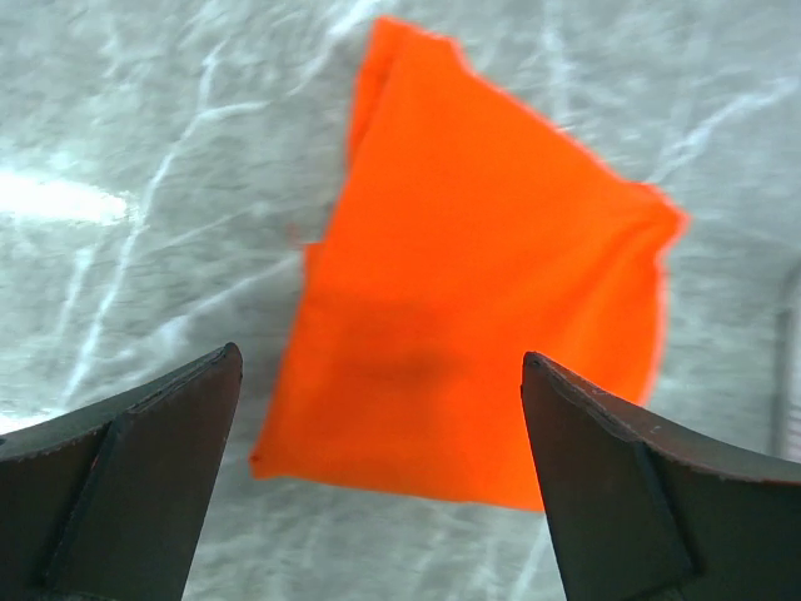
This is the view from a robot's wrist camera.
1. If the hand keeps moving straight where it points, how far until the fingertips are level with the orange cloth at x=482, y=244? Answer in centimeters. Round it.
Estimated 11cm.
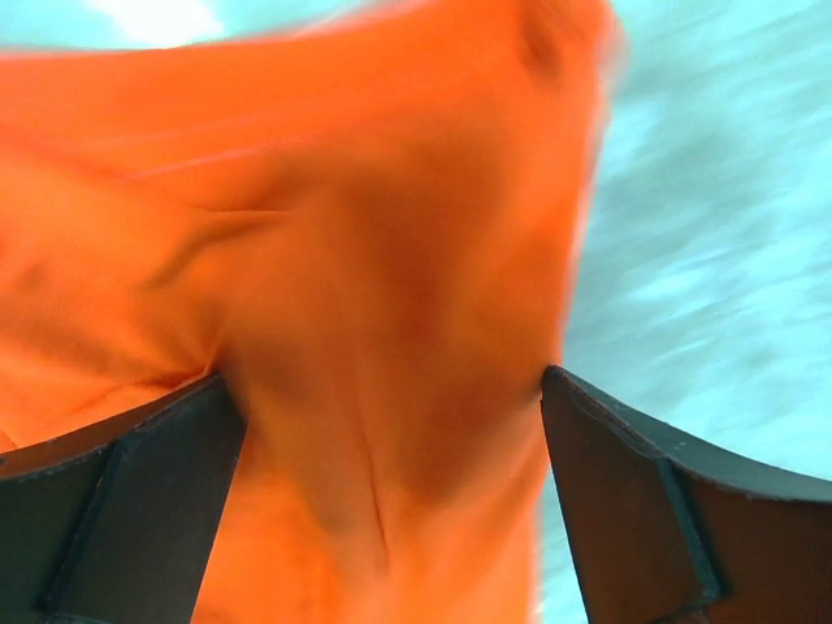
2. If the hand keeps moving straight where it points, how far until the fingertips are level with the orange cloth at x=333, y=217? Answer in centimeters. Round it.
Estimated 3cm.
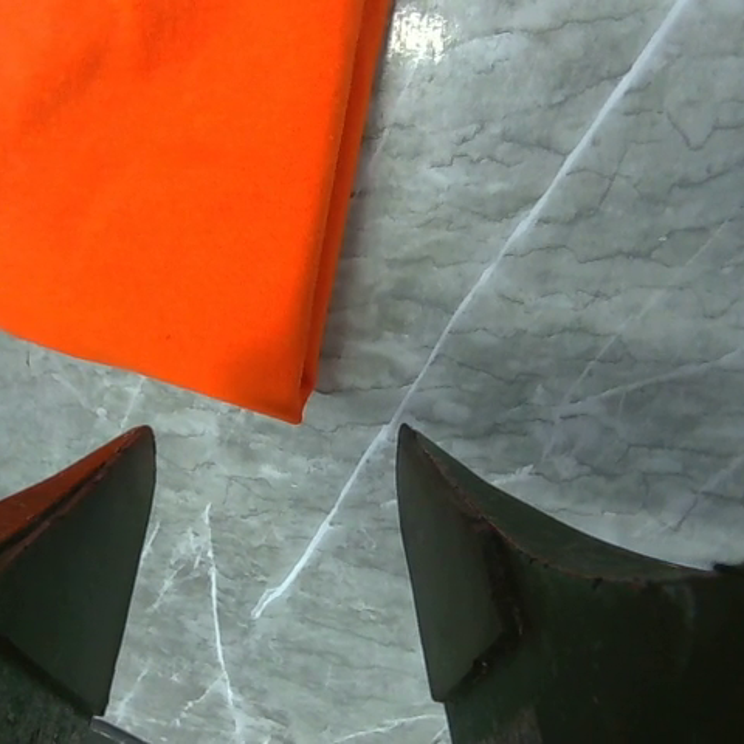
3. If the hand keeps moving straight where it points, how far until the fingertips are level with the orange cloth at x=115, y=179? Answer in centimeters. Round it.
Estimated 6cm.
